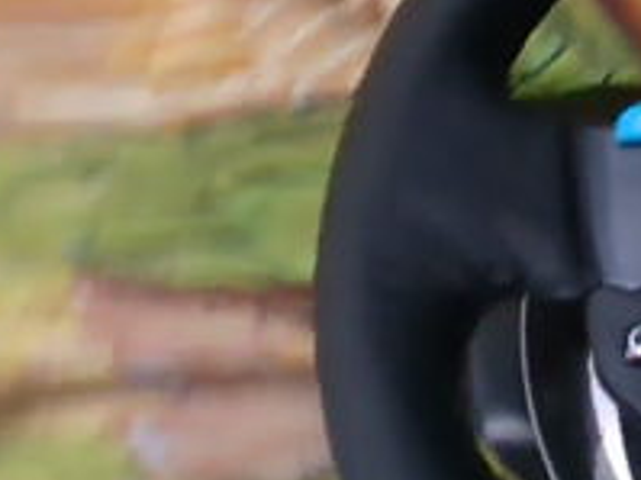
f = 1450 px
> Distance of pixel x=401, y=475 from the lens in centimetres?
about 29.7 centimetres
> Distance of pixel x=594, y=262 from the lens in centimetres?
about 30.7 centimetres
> Distance of pixel x=404, y=14 from the lens in centimetres?
about 33.7 centimetres
> Distance of pixel x=339, y=185 from the lens in centimetres?
about 32.6 centimetres
> Distance of pixel x=368, y=452 from the lens in centimetres?
about 30.2 centimetres
> Distance of pixel x=37, y=140 from the lens in centimetres?
about 55.8 centimetres
> Give the 3D distance separating pixel x=37, y=140 and pixel x=368, y=452. [centimetres]
about 29.1 centimetres
